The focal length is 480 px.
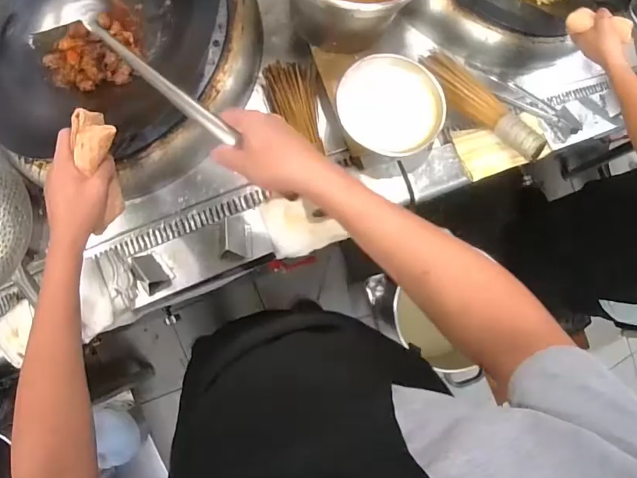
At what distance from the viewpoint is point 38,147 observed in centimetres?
64.5

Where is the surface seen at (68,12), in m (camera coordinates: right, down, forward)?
(-0.356, -0.306, 0.545)

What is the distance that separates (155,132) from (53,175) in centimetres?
25.2

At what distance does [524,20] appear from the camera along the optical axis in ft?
2.521

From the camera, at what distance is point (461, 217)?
1.567 m

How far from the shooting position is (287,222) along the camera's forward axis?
2.481 feet

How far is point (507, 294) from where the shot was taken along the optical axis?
400mm

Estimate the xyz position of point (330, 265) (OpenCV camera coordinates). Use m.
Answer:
(0.038, 0.087, 1.562)

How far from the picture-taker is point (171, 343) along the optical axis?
4.973ft

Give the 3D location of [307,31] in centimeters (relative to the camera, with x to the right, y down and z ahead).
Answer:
(-2.7, -36.0, 78.4)

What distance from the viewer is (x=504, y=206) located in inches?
65.16

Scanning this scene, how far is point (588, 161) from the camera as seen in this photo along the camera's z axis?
1535 mm

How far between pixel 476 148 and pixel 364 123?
0.211m

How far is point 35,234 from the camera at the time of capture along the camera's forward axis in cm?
72.5
